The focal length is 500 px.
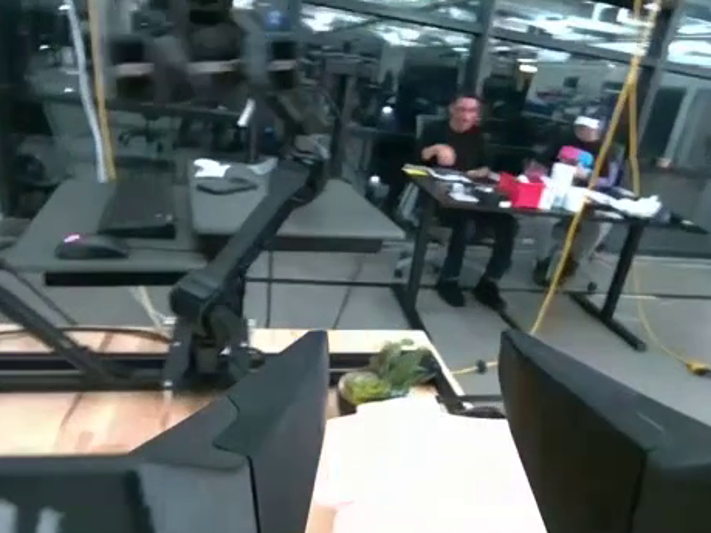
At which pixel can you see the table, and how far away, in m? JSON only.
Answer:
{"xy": [485, 200], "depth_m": 2.570}

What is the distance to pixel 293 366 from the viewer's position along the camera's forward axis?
3.33 inches

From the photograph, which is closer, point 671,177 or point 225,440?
point 225,440

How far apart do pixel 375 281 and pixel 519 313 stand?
0.990 m

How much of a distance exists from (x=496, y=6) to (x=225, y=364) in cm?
385.5

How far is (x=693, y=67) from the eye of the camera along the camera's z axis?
412.0 cm

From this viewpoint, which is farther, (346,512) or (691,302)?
(691,302)

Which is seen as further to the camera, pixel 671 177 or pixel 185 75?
pixel 671 177

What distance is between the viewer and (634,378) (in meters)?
2.728

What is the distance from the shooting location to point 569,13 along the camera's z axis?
3.827m

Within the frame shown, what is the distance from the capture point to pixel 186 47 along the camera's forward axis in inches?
19.35

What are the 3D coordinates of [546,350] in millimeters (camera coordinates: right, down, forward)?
(36, 16, 92)

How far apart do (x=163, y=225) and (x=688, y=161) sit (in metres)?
4.877

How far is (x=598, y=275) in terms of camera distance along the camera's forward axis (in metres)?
3.969

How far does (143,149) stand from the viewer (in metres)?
3.432

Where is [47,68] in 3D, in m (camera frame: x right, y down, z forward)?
(-1.951, -1.252, 3.224)

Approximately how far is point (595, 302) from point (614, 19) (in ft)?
7.482

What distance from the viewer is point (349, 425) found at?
454mm
